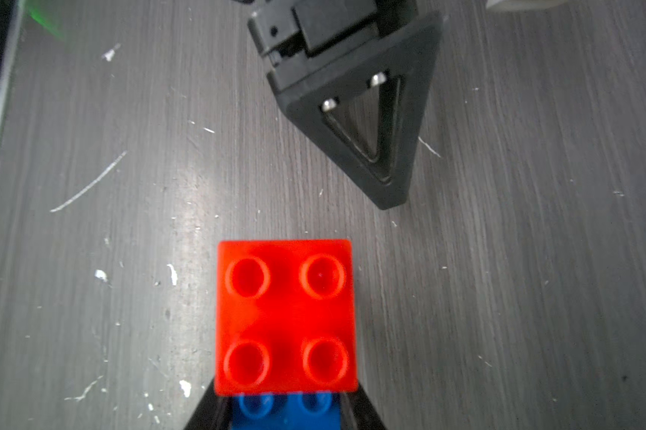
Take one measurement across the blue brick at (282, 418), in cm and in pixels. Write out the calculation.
Physical size ≈ 3.0 cm
Endpoints: (231, 418), (339, 418)
Size in the image = 339 - 231 = 108 px
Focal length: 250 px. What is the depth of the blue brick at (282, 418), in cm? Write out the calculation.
Depth = focal length * physical size / size in the image = 250 * 3.0 / 108 = 6.9 cm
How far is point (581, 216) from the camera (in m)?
0.17
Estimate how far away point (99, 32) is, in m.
0.24
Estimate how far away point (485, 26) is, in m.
0.20
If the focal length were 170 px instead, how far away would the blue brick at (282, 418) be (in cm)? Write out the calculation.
Depth = focal length * physical size / size in the image = 170 * 3.0 / 108 = 4.7 cm
